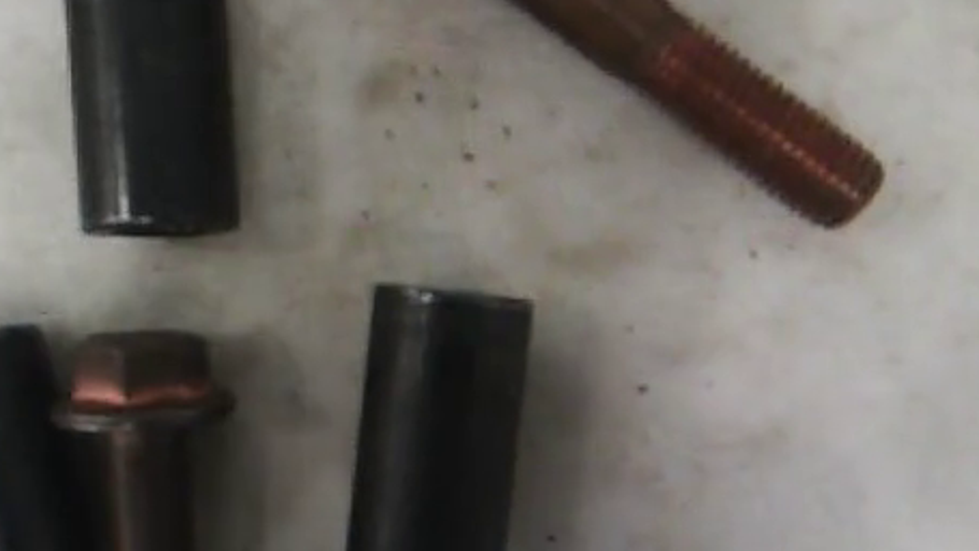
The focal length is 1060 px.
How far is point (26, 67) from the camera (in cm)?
13.0
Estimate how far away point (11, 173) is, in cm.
13.1
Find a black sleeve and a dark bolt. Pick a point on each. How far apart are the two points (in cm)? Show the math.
Black sleeve: at (437, 446), depth ≈ 11.2 cm
Dark bolt: at (143, 493), depth ≈ 12.2 cm
Difference in the image plane ≈ 3.4 cm
Depth difference = 12.2 − 11.2 = 1.0 cm
Total distance = √(difference in the image plane² + depth difference²) = √(3.4² + 1.0²) = 3.5 cm
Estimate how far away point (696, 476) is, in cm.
12.4
